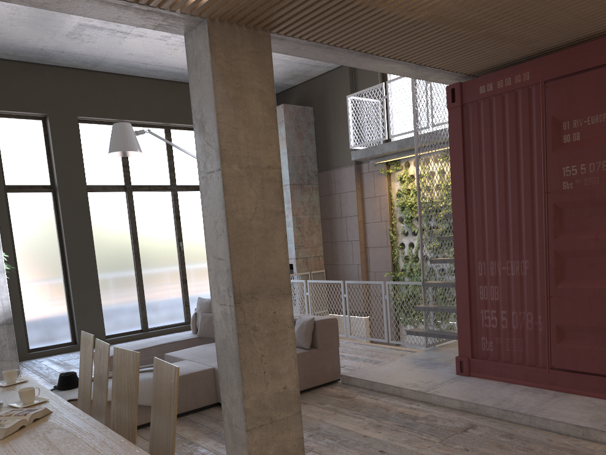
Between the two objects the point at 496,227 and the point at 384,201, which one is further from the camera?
the point at 384,201

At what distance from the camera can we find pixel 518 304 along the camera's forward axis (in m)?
5.30

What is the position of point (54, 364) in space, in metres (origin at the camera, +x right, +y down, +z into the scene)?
(-4.12, 2.25, 8.71)

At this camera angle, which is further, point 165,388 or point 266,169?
point 266,169

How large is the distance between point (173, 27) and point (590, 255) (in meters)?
3.88

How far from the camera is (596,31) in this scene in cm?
475

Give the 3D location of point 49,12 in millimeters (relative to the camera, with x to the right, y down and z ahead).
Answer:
(-3521, -2949, 8011)

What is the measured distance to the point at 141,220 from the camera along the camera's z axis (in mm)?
11036

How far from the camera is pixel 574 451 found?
3842mm

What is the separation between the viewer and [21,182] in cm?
972

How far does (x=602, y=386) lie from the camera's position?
4665 millimetres

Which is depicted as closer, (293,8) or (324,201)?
(293,8)

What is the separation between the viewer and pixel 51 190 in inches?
392

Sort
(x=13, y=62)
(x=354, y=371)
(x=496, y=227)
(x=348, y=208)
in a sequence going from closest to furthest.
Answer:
1. (x=496, y=227)
2. (x=354, y=371)
3. (x=13, y=62)
4. (x=348, y=208)

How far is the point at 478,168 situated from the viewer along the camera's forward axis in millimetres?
5641

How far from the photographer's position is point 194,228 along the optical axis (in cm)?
1176

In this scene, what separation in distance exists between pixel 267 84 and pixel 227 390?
2297 mm

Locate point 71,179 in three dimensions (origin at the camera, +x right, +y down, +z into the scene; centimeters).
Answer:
(-422, -85, 1005)

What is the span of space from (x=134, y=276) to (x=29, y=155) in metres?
2.83

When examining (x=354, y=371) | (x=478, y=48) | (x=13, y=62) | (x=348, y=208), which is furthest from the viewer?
(x=348, y=208)

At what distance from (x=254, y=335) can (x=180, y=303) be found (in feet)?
25.9

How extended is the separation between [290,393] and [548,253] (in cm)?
281

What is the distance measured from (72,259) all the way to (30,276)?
2.48ft
